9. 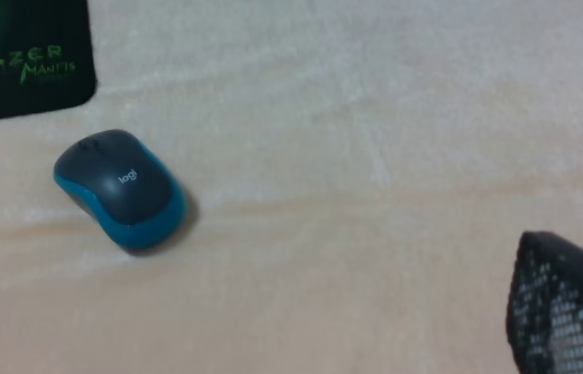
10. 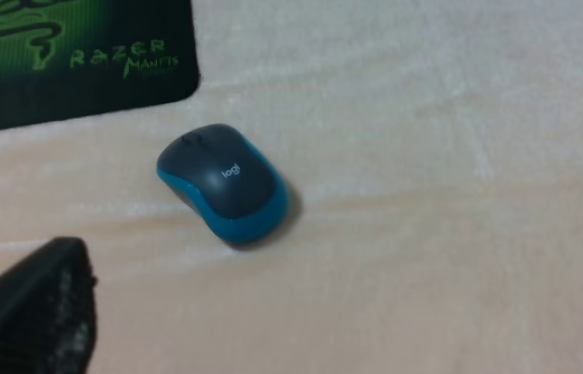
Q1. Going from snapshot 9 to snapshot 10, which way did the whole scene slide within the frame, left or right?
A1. right

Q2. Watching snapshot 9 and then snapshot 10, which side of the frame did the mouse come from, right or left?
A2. left

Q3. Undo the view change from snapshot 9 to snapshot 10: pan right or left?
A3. right

